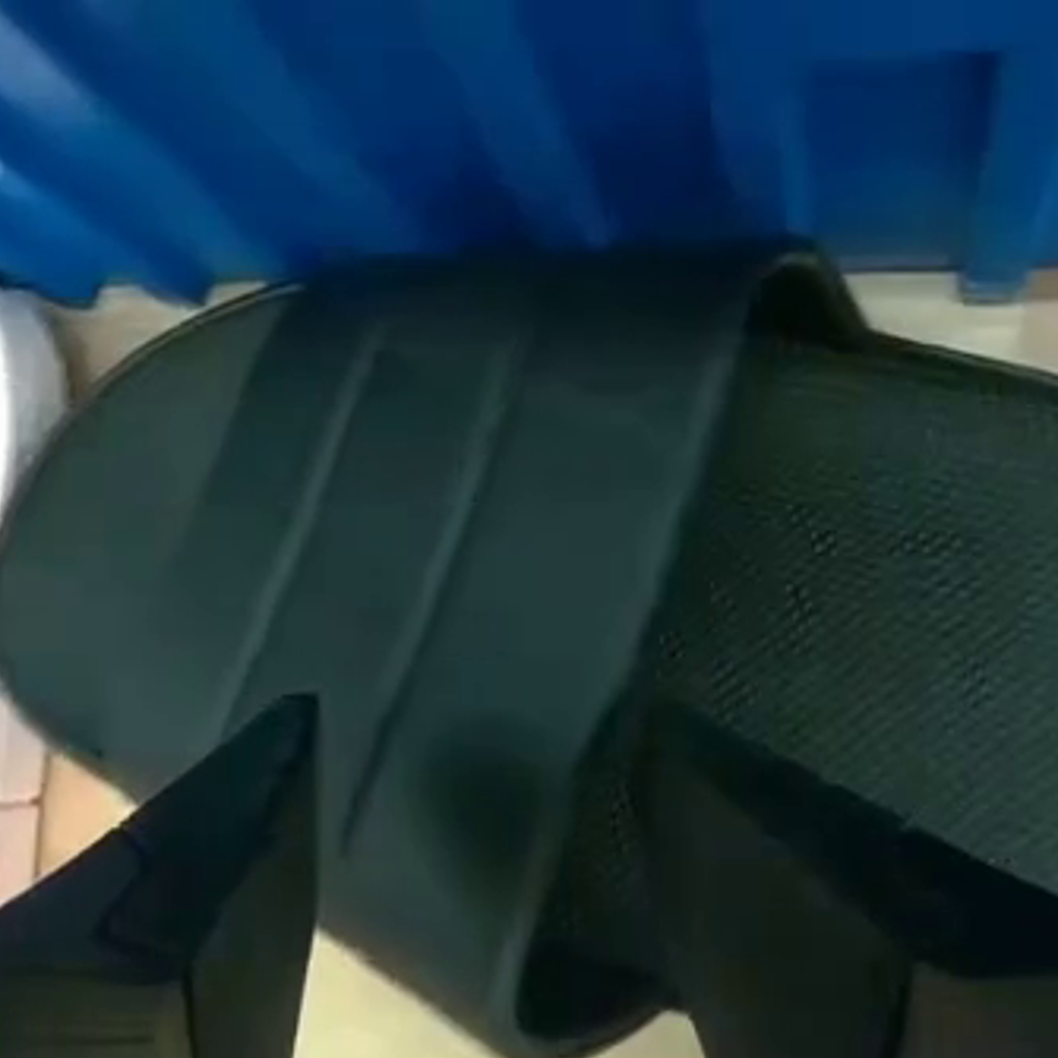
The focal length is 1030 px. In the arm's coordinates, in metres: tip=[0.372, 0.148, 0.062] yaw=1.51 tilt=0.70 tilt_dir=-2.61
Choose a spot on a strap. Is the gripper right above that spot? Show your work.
Strap: pixel (500, 601)
Going straight down, the gripper lands at: (526, 737)
Offset right in the image ~ -0.004 m
Offset up in the image ~ 0.017 m
Image right, in the arm's axes = (cos(yaw), sin(yaw)) = (cos(1.51), sin(1.51)) = (0.061, 0.998)
Image up, in the arm's axes = (-sin(yaw), cos(yaw)) = (-0.998, 0.061)
Move = offset right * image right + offset up * image up = -0.004 * (0.061, 0.998) + 0.017 * (-0.998, 0.061) = (-0.017, -0.003) m
New position = tip + move = (0.372, 0.148) + (-0.017, -0.003) = (0.355, 0.145) m
Distance to move = sqrt((-0.017)**2 + (-0.003)**2) = 0.017 m
Lined up (within 0.02 m)? 0.017 < 0.02, so yes
